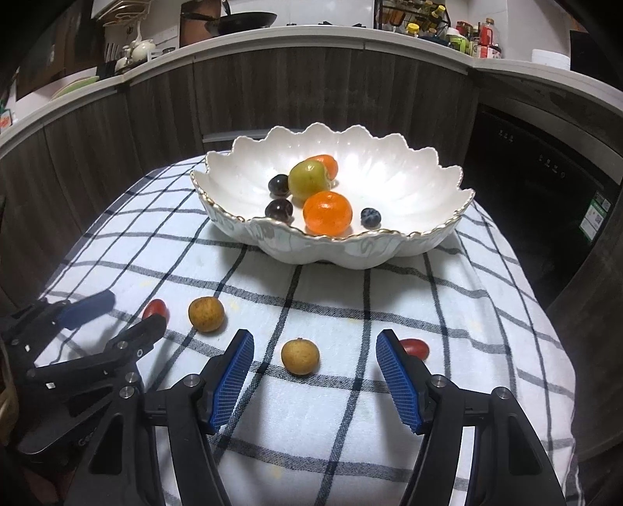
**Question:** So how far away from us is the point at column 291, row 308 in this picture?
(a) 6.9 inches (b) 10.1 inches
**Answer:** a

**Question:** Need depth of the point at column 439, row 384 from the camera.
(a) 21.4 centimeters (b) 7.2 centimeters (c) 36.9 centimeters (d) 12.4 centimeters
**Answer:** b

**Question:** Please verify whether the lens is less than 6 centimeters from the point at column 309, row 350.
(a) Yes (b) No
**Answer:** b

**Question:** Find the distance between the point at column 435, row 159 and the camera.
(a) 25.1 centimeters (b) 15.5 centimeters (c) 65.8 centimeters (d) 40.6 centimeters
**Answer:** a

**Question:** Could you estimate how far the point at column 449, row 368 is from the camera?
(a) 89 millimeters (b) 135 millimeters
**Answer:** b

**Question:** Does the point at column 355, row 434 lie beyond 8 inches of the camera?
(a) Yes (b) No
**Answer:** b

